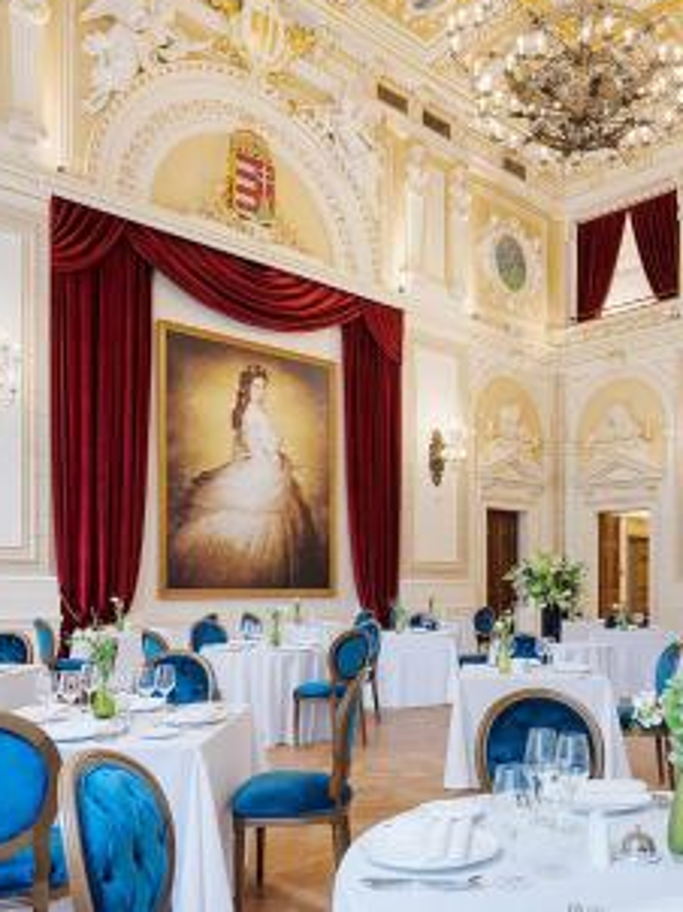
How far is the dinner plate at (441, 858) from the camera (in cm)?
218.8
